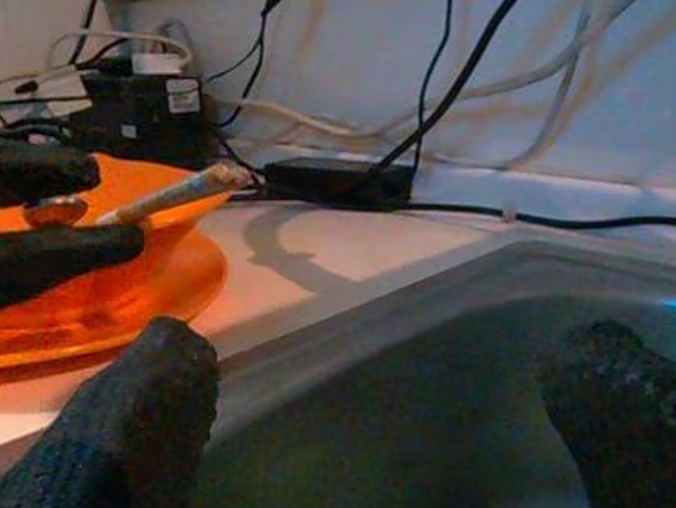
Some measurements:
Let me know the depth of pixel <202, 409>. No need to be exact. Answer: 9 cm
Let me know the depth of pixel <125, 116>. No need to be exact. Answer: 68 cm
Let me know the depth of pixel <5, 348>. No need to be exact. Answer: 29 cm
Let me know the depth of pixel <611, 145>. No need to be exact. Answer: 46 cm
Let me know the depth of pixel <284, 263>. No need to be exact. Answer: 43 cm
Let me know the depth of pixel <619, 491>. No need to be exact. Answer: 8 cm
